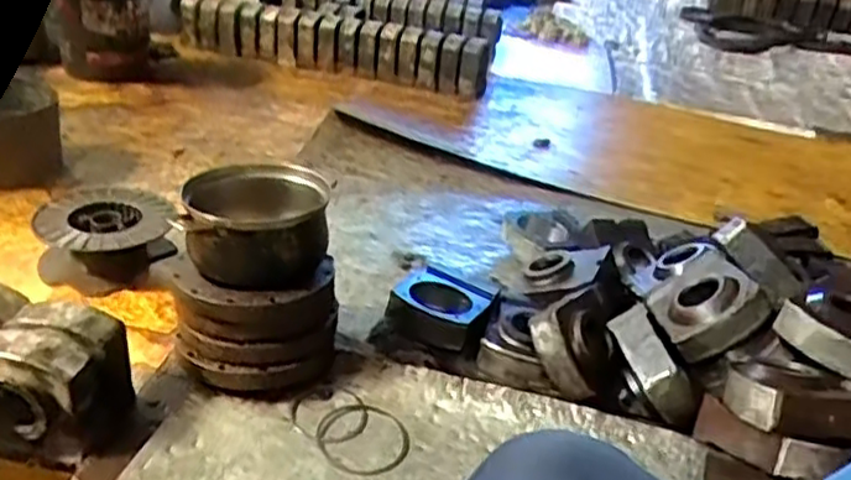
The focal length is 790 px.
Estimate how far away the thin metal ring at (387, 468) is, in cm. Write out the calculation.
Edges: (314, 439), (411, 439)
Real size ~ 15.2 cm
Size in pixels = 411 - 314 = 97 px
Depth = focal length * real size / size in pixels = 790 * 15.2 / 97 = 123.8 cm
